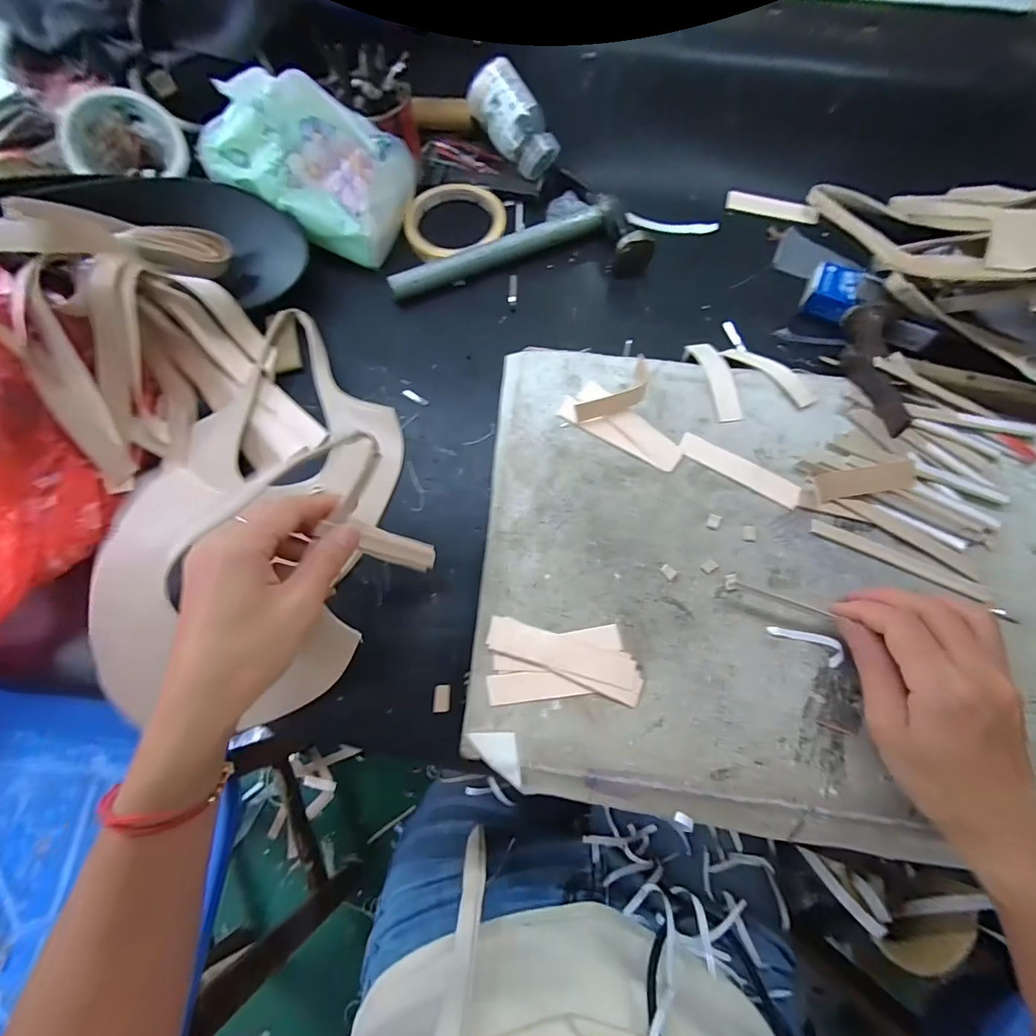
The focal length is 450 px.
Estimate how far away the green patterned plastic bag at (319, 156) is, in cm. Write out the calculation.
Opposite edges: (213, 82), (408, 205)
Real span ≈ 19.7 cm
Span in pixels = √((408 − 213)² + (205 − 82)²) = 231 px
Distance = focal length × real span ÷ span in pixels = 450 × 19.7 ÷ 231 = 38.4 cm
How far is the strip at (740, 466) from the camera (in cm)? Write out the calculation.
Opposite edges: (680, 442), (800, 500)
Real span ≈ 9.6 cm
Span in pixels = √((800 − 680)² + (500 − 442)²) = 133 px
Distance = focal length × real span ÷ span in pixels = 450 × 9.6 ÷ 133 = 32.5 cm
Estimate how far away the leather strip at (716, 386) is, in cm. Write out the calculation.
Opposite edges: (698, 344), (738, 421)
Real span ≈ 6.9 cm
Span in pixels = √((738 − 698)² + (421 − 344)²) = 87 px
Distance = focal length × real span ÷ span in pixels = 450 × 6.9 ÷ 87 = 35.7 cm
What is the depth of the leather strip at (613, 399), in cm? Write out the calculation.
Opposite edges: (575, 422), (647, 372)
Real span ≈ 6.5 cm
Span in pixels = √((647 − 575)² + (422 − 372)²) = 88 px
Distance = focal length × real span ÷ span in pixels = 450 × 6.5 ÷ 88 = 33.2 cm
